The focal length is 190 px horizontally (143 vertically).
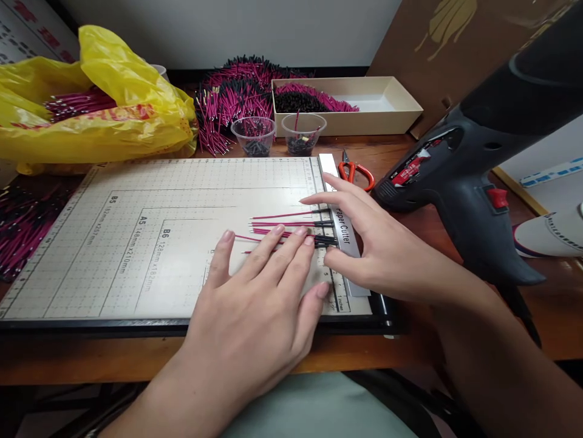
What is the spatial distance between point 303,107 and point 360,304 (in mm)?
396

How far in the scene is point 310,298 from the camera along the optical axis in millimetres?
146

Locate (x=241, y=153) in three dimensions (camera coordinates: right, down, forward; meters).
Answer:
(-0.087, -0.149, 0.322)

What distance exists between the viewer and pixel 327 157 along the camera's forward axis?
0.822 feet

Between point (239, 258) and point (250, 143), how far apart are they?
0.798 feet

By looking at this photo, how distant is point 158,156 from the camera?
276 millimetres

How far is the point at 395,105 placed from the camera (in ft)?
1.267

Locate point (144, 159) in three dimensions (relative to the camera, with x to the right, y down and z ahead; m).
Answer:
(-0.202, -0.107, 0.245)

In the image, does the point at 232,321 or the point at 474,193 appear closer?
the point at 232,321

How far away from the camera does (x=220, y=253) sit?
144 millimetres

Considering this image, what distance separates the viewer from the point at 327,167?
0.242 meters

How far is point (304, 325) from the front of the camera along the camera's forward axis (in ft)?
0.434

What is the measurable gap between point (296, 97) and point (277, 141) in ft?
0.321

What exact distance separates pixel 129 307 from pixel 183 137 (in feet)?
0.861

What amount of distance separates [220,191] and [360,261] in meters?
0.177

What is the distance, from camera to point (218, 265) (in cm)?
14.2

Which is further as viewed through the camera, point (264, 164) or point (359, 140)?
point (359, 140)

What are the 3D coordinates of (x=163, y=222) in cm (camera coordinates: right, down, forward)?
(-13.9, 0.5, 19.5)

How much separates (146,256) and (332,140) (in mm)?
365

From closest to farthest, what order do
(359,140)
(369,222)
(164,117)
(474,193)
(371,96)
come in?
1. (369,222)
2. (474,193)
3. (164,117)
4. (359,140)
5. (371,96)

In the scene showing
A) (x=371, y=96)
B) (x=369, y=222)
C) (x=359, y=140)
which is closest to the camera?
(x=369, y=222)

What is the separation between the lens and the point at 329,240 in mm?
192
